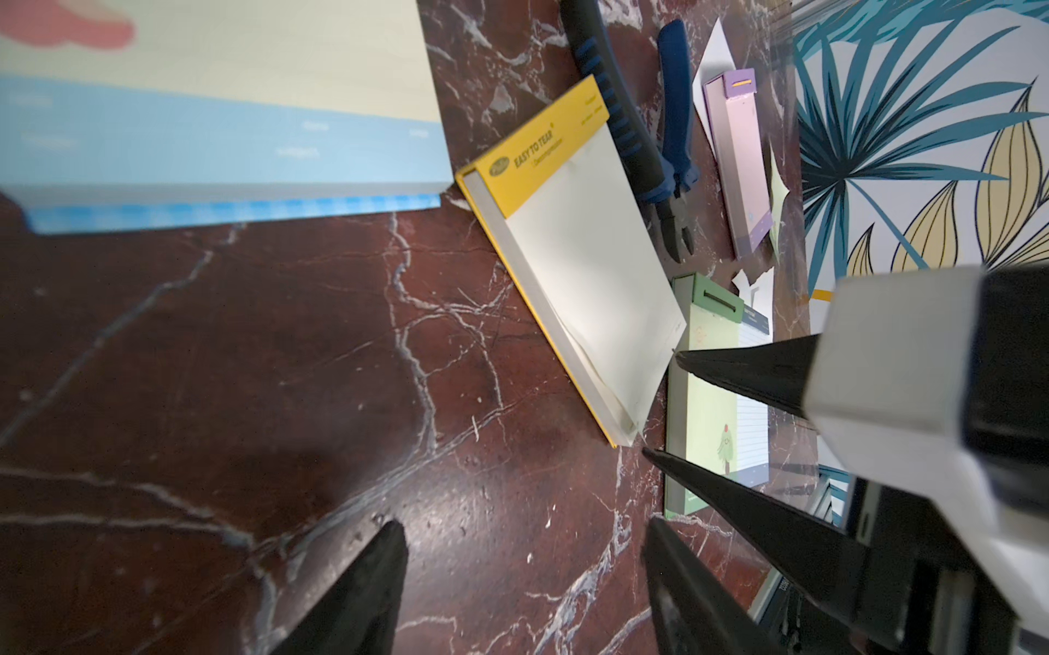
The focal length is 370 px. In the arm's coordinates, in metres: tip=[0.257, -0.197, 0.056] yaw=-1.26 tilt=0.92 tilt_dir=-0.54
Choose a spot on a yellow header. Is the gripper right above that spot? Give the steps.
Yellow header: at (519, 165)
Going straight down, the gripper lands at: (433, 491)
Error right in the image ≈ 0.023 m
Error up in the image ≈ 0.110 m
Image right, in the arm's axes = (cos(yaw), sin(yaw)) = (cos(-1.26), sin(-1.26)) = (0.306, -0.952)
Image up, in the arm's axes = (-sin(yaw), cos(yaw)) = (0.952, 0.306)
Move = error right × image right + error up × image up = 0.023 × (0.306, -0.952) + 0.110 × (0.952, 0.306) = (0.112, 0.012) m
Goal = tip + move = (0.257, -0.197) + (0.112, 0.012) = (0.369, -0.185) m
Distance to move = √(0.112² + 0.012²) = 0.113 m
Lined up (within 0.02 m)? 0.113 ≥ 0.02, so no
